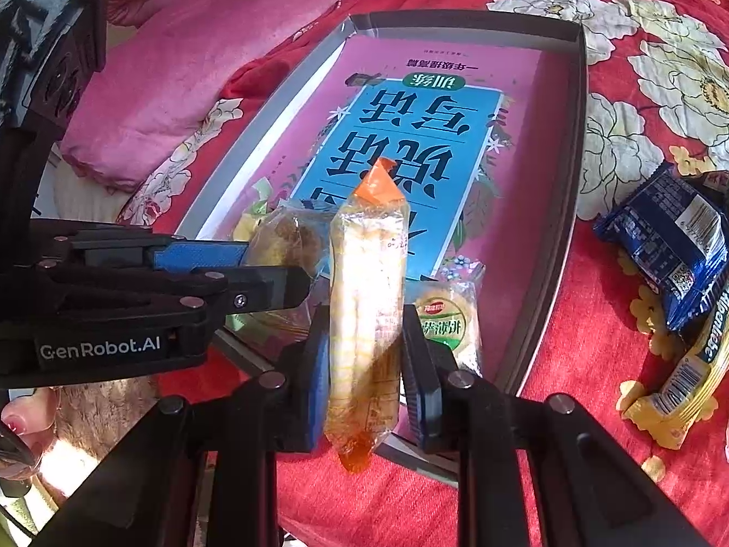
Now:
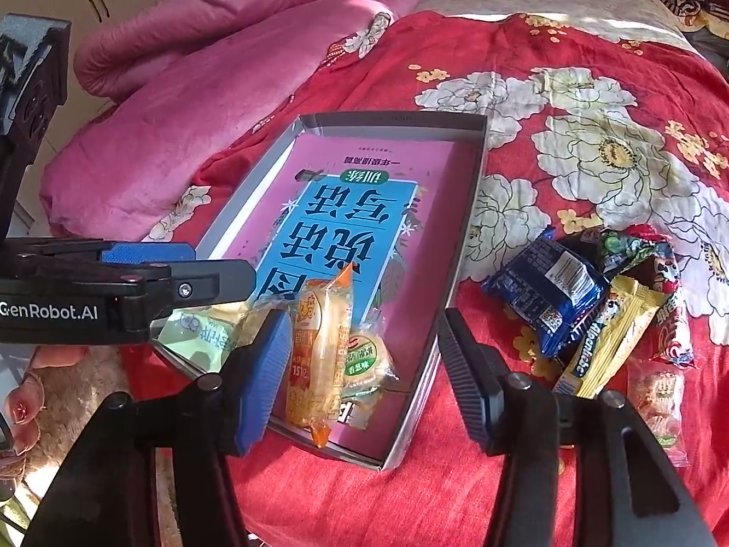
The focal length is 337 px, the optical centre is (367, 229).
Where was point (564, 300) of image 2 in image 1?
[698, 258]
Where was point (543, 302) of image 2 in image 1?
[673, 256]
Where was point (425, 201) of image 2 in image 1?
[515, 113]
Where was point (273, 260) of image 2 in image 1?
[316, 178]
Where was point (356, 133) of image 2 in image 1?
[420, 35]
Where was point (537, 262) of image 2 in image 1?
[664, 204]
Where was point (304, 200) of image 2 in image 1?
[358, 107]
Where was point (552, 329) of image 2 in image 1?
[681, 294]
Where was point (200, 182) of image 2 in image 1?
[230, 95]
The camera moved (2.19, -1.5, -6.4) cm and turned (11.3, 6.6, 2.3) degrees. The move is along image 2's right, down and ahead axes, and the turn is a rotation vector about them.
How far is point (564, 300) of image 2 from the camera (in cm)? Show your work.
Same point in image 1: (698, 258)
Lens distortion: too large to triangulate
Estimated depth ≈ 17.0 cm
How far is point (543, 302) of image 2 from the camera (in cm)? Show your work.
Same point in image 1: (673, 256)
Lens distortion: too large to triangulate
Estimated depth ≈ 18.1 cm
